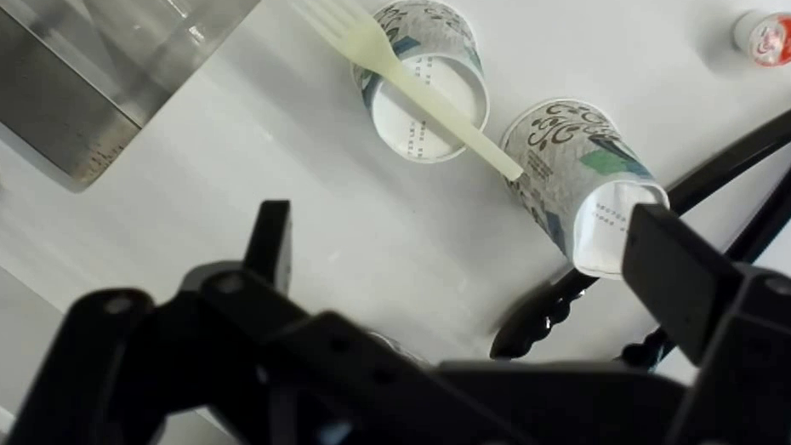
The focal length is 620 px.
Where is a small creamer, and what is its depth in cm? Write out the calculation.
Location: (771, 39)
Edges: (777, 13), (777, 66)
Apparent size = 66 - 13 = 53 px
Real size: about 3.3 cm
Depth = focal length * real size / apparent size = 620 * 3.3 / 53 = 38.6 cm
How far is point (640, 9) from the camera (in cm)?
40.8
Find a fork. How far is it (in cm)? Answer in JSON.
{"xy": [432, 102], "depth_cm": 32.0}
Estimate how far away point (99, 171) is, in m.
0.478
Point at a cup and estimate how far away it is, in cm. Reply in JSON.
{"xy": [441, 35], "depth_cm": 34.2}
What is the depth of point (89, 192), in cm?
47.7
